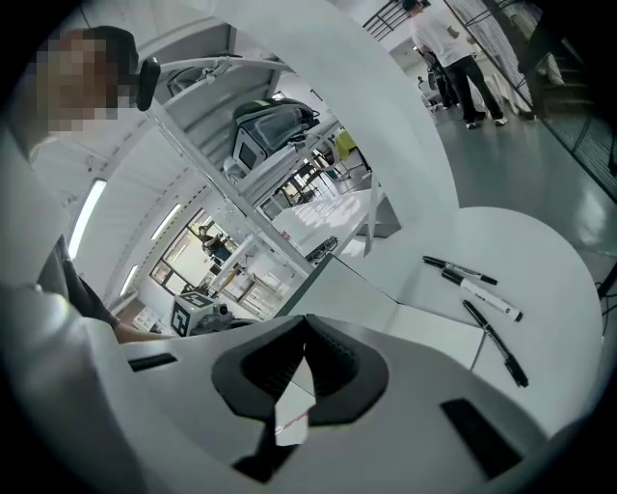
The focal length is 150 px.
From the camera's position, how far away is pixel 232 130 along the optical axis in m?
0.42

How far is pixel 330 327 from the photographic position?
3.36 inches

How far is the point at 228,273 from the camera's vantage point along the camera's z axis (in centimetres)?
167.0

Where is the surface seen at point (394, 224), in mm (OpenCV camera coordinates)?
(592, -138, 906)

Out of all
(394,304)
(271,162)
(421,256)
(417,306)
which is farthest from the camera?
(271,162)

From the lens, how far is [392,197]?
0.54 metres

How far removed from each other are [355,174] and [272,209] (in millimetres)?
2166

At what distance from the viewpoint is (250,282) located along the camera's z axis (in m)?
1.76

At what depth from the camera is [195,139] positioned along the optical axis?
1.791 feet

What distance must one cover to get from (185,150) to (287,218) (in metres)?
1.34

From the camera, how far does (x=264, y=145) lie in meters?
0.42

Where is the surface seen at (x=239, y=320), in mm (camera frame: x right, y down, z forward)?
(-139, 154, 259)

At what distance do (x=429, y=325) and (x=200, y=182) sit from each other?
5078mm

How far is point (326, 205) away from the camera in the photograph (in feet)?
3.53

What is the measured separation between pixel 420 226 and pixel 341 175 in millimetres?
3266

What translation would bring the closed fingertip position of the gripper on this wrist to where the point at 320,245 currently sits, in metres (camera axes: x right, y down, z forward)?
(0.064, -0.048, 0.569)

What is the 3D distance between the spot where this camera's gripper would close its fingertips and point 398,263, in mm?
271

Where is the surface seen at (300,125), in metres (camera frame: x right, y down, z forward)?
(-0.030, -0.447, 0.460)

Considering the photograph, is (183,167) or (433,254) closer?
(433,254)

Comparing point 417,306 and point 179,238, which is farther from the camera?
point 179,238

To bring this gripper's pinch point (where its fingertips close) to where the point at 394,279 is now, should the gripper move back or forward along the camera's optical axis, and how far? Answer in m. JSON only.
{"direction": "forward", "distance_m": 0.160}

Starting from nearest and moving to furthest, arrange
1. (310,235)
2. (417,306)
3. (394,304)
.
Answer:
(417,306) < (394,304) < (310,235)

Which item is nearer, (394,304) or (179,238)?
(394,304)

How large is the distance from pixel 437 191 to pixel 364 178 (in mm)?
1960

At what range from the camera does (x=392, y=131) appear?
34.1 centimetres

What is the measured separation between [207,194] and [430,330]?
546.0cm

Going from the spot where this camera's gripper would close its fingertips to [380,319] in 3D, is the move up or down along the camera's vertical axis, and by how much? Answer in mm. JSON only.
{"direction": "down", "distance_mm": 71}
